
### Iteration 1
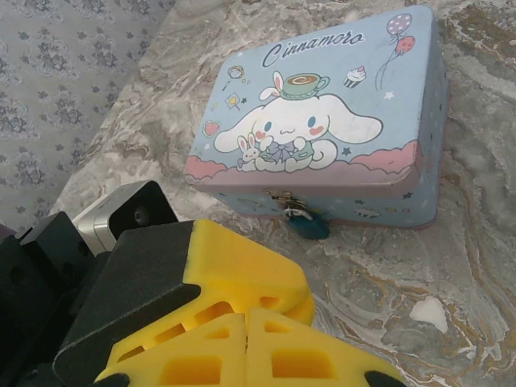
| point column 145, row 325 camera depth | 9.5 cm. |
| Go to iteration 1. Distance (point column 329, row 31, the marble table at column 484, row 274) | 19.0 cm. |

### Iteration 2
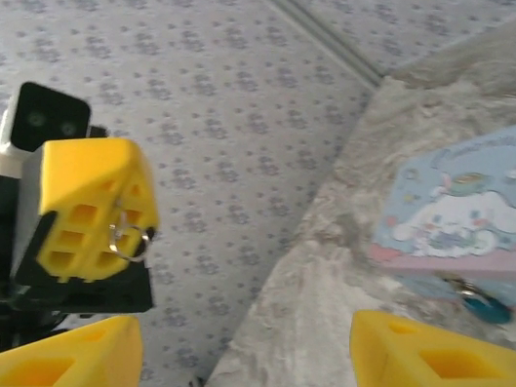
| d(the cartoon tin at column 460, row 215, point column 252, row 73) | 55.1 cm. |
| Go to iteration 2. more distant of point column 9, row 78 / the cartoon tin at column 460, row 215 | Point column 9, row 78. |

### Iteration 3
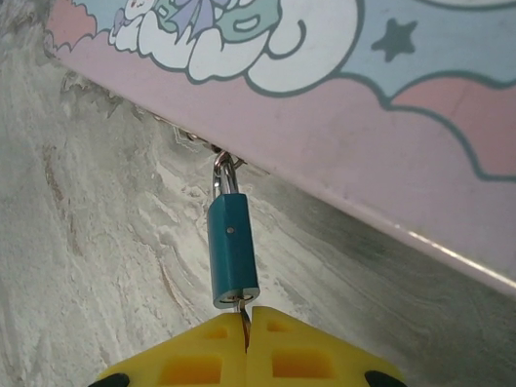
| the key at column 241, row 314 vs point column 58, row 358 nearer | The key at column 241, row 314. |
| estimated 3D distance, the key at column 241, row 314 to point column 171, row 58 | 5.9 cm. |
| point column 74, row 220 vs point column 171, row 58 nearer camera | Point column 171, row 58. |
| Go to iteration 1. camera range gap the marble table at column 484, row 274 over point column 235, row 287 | 12.7 cm. |
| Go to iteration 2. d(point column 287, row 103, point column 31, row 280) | 69.3 cm. |
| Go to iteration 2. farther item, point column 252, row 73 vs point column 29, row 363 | Point column 252, row 73. |
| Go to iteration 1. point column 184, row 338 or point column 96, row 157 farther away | Point column 96, row 157. |
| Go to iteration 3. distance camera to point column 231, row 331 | 8.0 cm. |
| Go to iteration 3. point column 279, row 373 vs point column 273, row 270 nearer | Point column 279, row 373. |
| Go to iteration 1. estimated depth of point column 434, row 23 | 23.7 cm. |
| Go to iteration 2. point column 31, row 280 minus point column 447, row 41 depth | -50.3 cm. |
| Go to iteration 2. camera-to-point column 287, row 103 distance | 79.1 cm. |
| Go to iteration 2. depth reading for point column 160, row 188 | 71.4 cm. |
